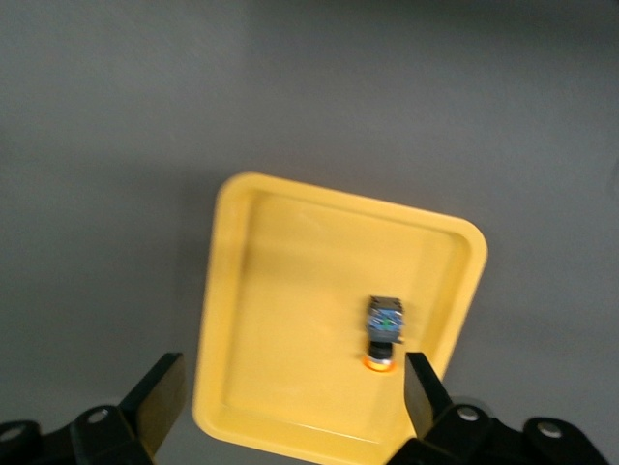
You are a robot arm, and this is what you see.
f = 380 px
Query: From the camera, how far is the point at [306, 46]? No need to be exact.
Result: 343mm
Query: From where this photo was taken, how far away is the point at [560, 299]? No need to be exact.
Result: 391mm
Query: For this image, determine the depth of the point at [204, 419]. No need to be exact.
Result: 452mm
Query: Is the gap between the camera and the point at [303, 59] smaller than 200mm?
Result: no
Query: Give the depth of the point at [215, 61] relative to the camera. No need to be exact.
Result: 355mm
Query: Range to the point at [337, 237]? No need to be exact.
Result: 393mm
